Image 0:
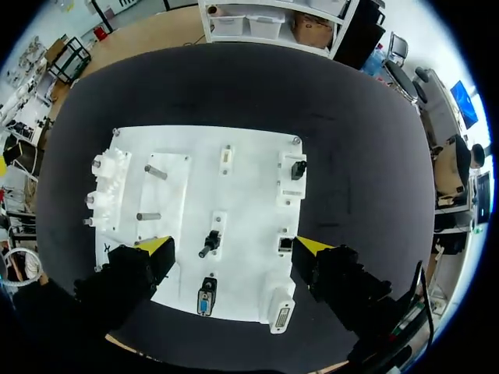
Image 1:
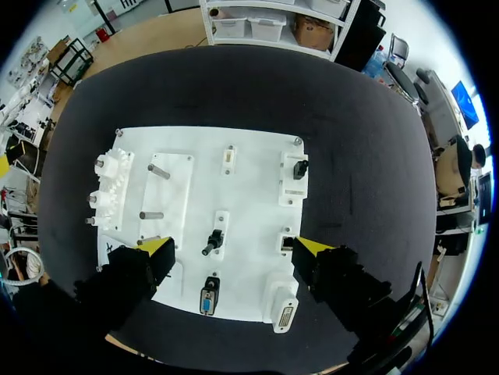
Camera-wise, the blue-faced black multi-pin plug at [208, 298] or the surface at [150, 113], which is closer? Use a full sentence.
For the blue-faced black multi-pin plug at [208, 298] versus the surface at [150, 113], closer to the camera is the blue-faced black multi-pin plug at [208, 298].
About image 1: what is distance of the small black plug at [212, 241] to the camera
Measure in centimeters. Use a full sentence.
Seen from the camera, the small black plug at [212, 241] lies at a depth of 14.2cm.
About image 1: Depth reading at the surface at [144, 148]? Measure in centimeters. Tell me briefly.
The camera is separated from the surface at [144, 148] by 20.9cm.
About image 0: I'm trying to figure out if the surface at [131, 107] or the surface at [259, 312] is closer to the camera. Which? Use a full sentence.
The surface at [131, 107] and the surface at [259, 312] differ in depth, and the closer of them is the surface at [259, 312].
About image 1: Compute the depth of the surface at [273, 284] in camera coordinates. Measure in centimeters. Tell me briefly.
The surface at [273, 284] sits 14.8cm from the camera.
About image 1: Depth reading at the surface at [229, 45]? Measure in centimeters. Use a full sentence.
The photo places the surface at [229, 45] at a depth of 26.1cm.
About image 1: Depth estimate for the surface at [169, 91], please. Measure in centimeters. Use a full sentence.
The photo places the surface at [169, 91] at a depth of 23.8cm.
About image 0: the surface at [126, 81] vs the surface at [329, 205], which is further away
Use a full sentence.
Of the surface at [126, 81] and the surface at [329, 205], the one farther from the camera is the surface at [126, 81].
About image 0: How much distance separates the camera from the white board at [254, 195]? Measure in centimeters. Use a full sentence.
From where the picture was taken, the white board at [254, 195] is about 19.2cm away.
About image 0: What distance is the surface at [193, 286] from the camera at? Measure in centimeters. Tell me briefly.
The surface at [193, 286] sits 17.3cm from the camera.
